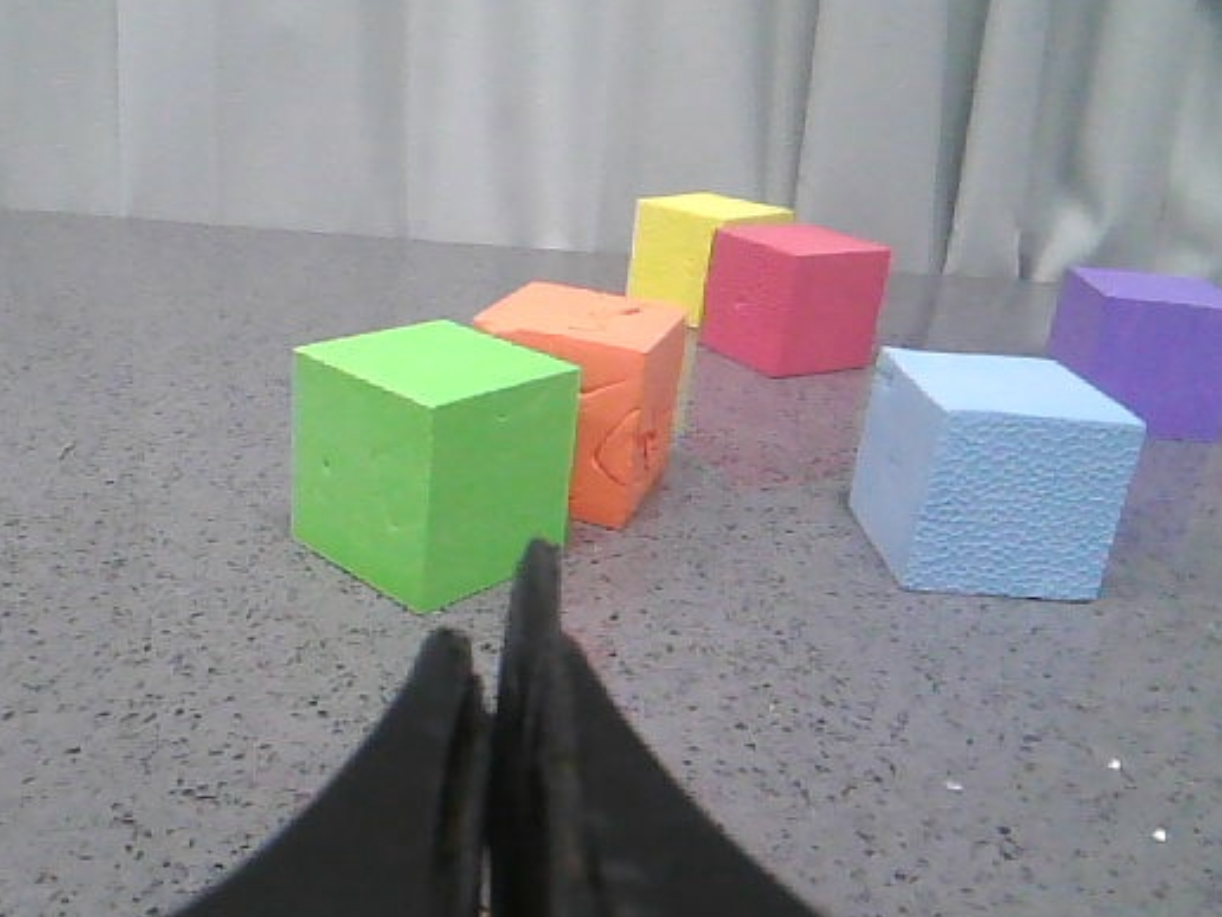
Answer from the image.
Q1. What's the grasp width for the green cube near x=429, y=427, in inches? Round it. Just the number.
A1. 3

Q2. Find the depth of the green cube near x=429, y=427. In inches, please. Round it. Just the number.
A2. 12

